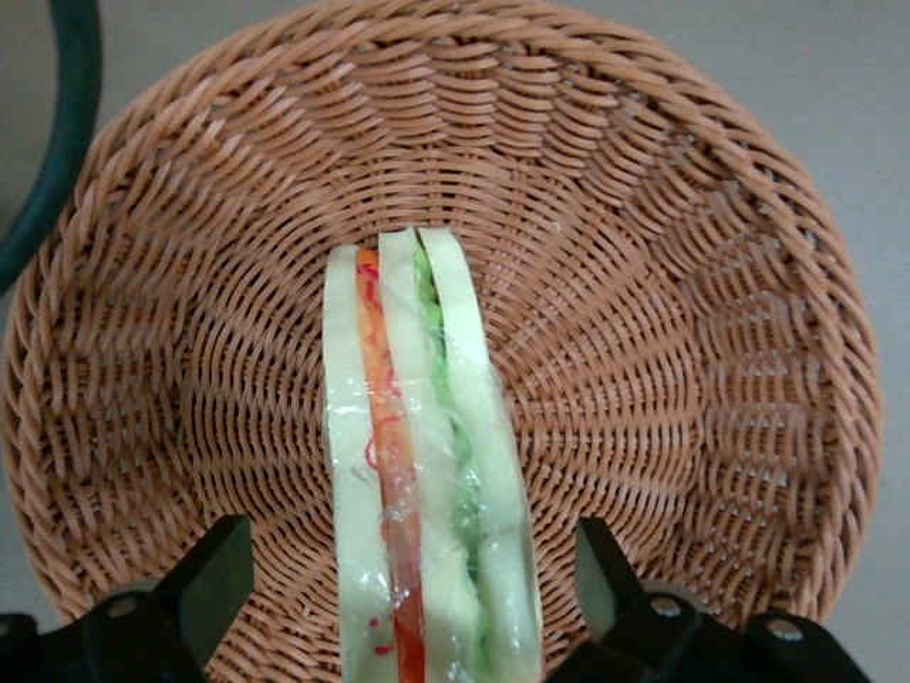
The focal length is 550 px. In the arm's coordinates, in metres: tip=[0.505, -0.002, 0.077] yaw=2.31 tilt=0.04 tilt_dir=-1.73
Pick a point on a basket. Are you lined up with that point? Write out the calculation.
Basket: pixel (683, 357)
Spot straight below the gripper: (417, 525)
Gap right in the picture ≈ 0.100 m
Gap up in the picture ≈ 0.040 m
Picture right, in the arm's axes = (cos(yaw), sin(yaw)) = (cos(2.31), sin(2.31)) = (-0.674, 0.739)
Picture up, in the arm's axes = (-sin(yaw), cos(yaw)) = (-0.739, -0.674)
Move = gap right × picture right + gap up × picture up = 0.100 × (-0.674, 0.739) + 0.040 × (-0.739, -0.674) = (-0.097, 0.047) m
Target = tip + move = (0.505, -0.002) + (-0.097, 0.047) = (0.408, 0.045) m
Distance to move = √((-0.097)² + 0.047²) = 0.108 m
Lined up (within 0.02 m)? 0.108 ≥ 0.02, so no
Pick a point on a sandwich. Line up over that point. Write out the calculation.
Sandwich: pixel (420, 484)
Spot straight below the gripper: (417, 525)
Gap right in the picture ≈ 0.003 m
Gap up in the picture ≈ 0.021 m
Picture right, in the arm's axes = (cos(yaw), sin(yaw)) = (cos(2.31), sin(2.31)) = (-0.674, 0.739)
Picture up, in the arm's axes = (-sin(yaw), cos(yaw)) = (-0.739, -0.674)
Move = gap right × picture right + gap up × picture up = 0.003 × (-0.674, 0.739) + 0.021 × (-0.739, -0.674) = (-0.018, -0.012) m
Target = tip + move = (0.505, -0.002) + (-0.018, -0.012) = (0.487, -0.014) m
Distance to move = √((-0.018)² + (-0.012)²) = 0.022 m
Lined up already (within 0.02 m)? 0.022 ≥ 0.02, so no
